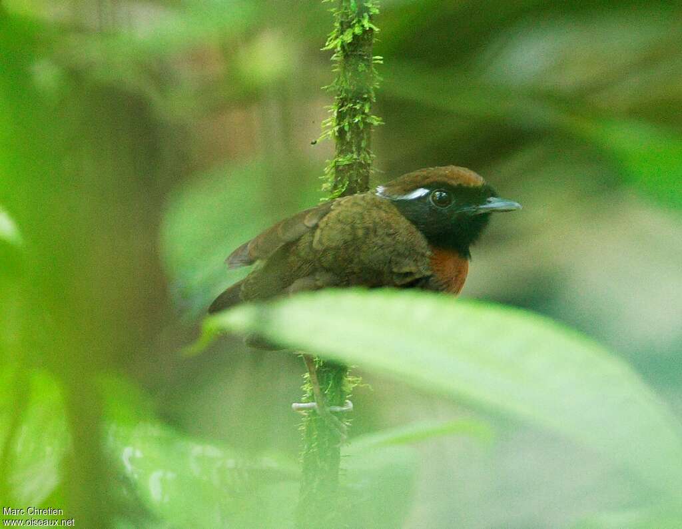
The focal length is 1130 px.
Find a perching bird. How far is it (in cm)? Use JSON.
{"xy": [369, 248], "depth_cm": 41.5}
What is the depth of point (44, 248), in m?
0.362
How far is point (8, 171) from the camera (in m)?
0.359
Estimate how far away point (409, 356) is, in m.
0.271
